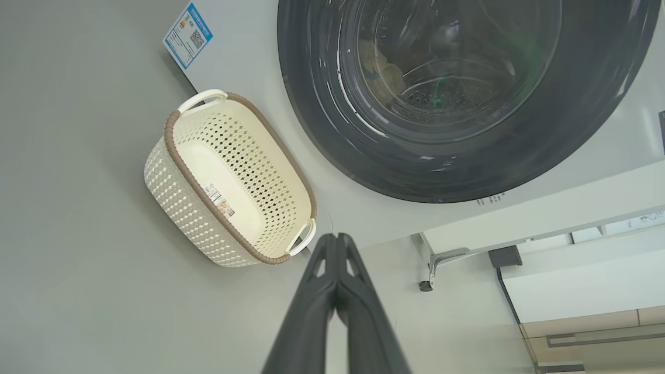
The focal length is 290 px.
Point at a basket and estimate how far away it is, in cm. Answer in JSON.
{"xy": [227, 184], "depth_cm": 61.1}
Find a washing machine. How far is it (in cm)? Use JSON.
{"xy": [453, 105], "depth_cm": 45.7}
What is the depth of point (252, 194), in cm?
64.2
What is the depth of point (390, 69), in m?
0.476
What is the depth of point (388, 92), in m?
0.491
